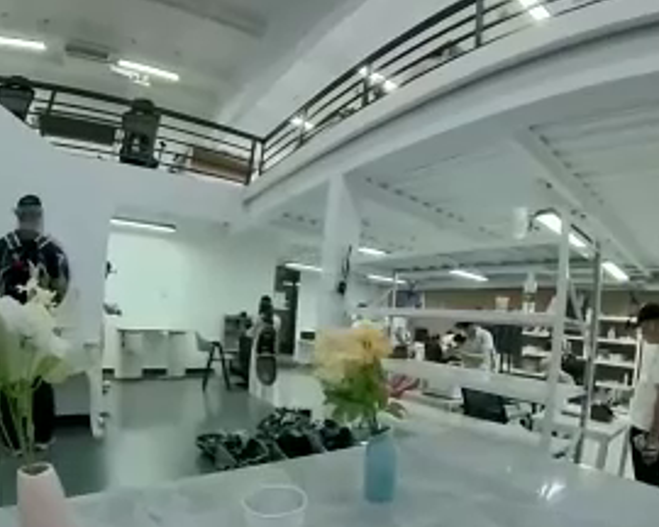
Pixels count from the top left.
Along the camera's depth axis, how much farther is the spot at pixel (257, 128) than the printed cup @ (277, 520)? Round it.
~5.5 metres

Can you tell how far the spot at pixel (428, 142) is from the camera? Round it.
~2.8 metres

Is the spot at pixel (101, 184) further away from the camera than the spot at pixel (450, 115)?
yes

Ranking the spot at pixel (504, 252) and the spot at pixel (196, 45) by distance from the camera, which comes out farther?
the spot at pixel (196, 45)

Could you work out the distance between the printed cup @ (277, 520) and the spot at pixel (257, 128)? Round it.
~6.1 metres

